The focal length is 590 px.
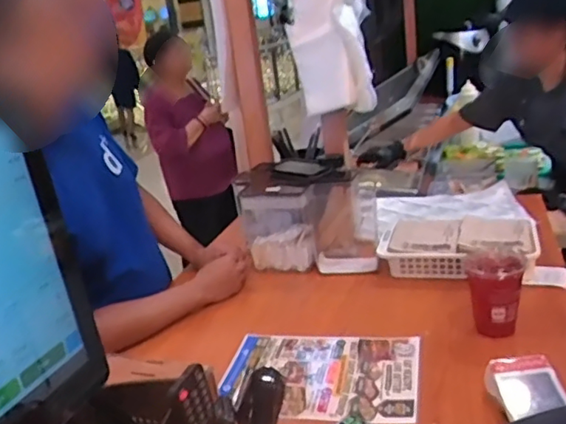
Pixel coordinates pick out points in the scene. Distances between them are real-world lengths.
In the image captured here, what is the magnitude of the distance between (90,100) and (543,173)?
1527 millimetres

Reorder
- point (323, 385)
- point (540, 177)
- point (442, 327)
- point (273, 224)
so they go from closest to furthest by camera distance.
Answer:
point (323, 385) < point (442, 327) < point (273, 224) < point (540, 177)

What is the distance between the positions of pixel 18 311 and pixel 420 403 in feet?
1.875

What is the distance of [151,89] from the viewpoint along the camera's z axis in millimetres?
2522

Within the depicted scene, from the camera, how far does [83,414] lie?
48.5cm

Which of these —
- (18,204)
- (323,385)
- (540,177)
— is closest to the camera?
(18,204)

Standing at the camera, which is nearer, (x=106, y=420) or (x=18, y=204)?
(x=18, y=204)

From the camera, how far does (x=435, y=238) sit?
1.172 metres

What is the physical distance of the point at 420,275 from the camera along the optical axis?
1.126 m

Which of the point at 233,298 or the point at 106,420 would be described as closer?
the point at 106,420

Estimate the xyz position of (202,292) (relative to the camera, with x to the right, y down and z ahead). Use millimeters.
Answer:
(-153, 153, 1112)

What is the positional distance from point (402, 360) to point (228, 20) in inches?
31.56

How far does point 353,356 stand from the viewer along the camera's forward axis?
2.942 feet

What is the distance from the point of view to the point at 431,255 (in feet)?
3.610

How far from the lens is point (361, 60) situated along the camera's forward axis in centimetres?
127.5

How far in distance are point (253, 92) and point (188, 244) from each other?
1.224 ft

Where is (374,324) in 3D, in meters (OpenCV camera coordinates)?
(0.158, 0.195, 1.015)

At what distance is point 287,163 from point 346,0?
0.373 meters

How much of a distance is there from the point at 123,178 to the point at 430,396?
27.43 inches

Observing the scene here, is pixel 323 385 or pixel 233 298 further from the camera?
pixel 233 298

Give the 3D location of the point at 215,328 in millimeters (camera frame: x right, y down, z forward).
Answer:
(-123, 212, 1071)

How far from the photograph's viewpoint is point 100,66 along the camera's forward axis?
1.136 metres

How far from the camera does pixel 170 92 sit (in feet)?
8.264
